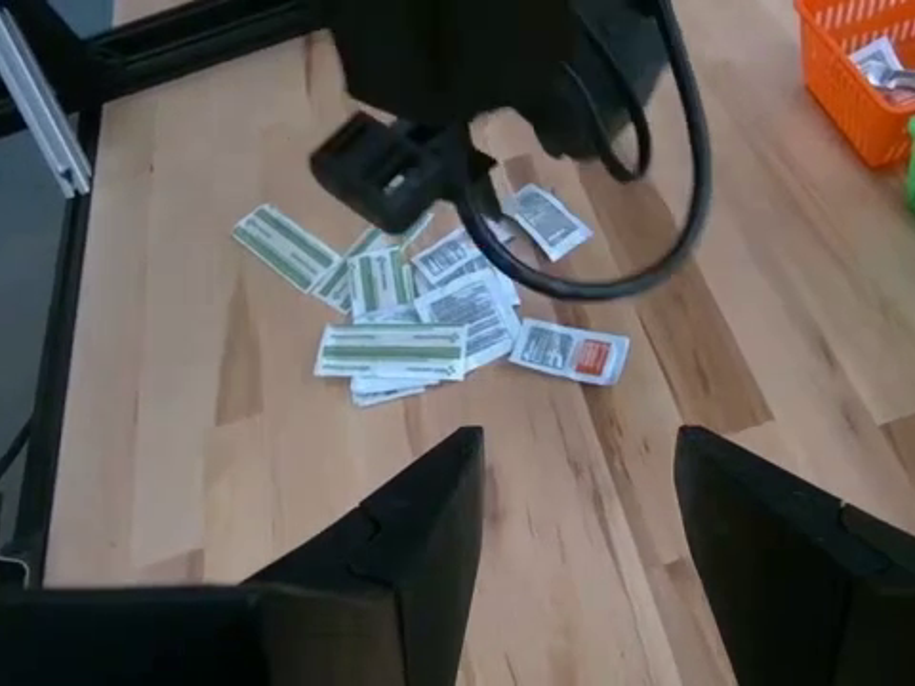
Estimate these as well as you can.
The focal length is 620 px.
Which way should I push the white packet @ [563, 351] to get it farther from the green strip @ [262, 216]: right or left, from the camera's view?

right

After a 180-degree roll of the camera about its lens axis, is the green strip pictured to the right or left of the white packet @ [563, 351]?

right

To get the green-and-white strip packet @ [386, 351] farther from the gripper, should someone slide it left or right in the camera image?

left

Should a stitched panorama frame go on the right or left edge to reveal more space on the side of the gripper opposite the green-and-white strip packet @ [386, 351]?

right

